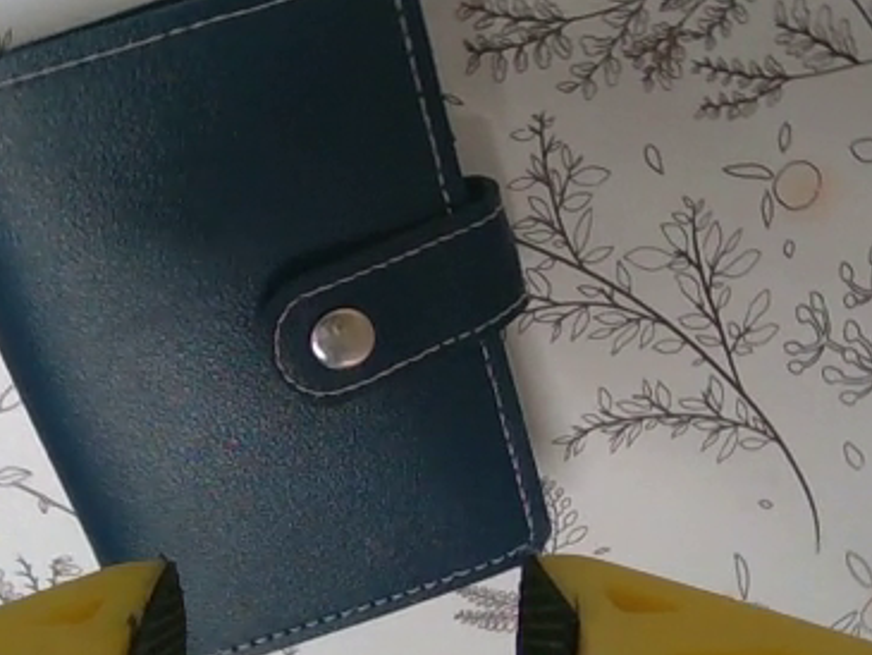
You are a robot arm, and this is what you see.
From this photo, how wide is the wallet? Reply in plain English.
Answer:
The width of the wallet is 0.079 metres.
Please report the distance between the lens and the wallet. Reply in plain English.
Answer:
Along the camera's viewing axis, the wallet is 0.139 metres out.
